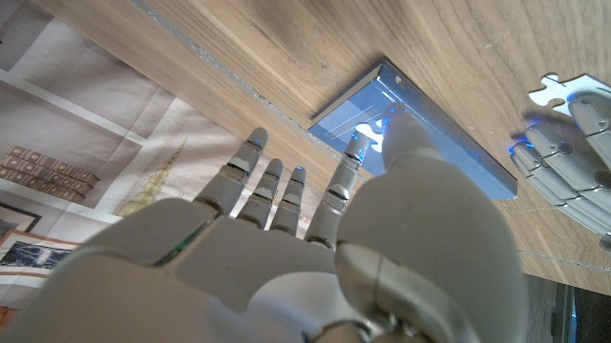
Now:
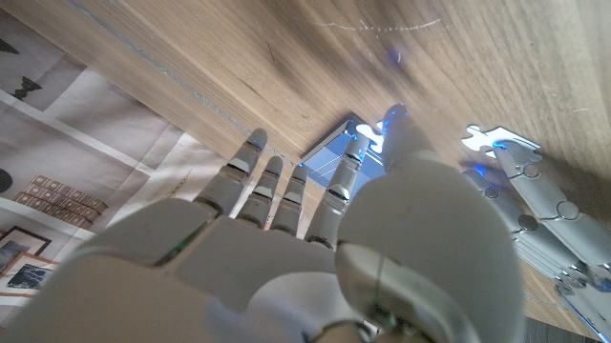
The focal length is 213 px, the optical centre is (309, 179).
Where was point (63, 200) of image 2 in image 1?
[48, 173]
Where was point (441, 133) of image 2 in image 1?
[487, 76]
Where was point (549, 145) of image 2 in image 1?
out of view
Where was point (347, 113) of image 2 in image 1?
[377, 58]
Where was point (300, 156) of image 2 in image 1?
[311, 117]
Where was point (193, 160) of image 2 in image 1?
[187, 128]
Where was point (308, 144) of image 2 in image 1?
[323, 101]
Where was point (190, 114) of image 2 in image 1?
[183, 73]
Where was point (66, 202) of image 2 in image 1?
[51, 175]
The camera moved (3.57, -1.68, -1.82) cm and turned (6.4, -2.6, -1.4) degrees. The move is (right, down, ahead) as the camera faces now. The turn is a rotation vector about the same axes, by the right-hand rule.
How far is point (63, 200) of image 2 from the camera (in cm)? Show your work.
In image 1: (48, 173)
Lens distortion: small
Without the rotation = (48, 173) rotated by (-6.4, 2.6, 1.4) degrees = (70, 191)
Parallax in y = 191 - 200 = -9 px, too small to triangulate
Depth by eye ≈ 44.6 cm
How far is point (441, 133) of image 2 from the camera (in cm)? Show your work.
In image 1: (487, 76)
Lens distortion: small, but non-square pixels can throw off triangulation
Depth by eye ≈ 19.3 cm
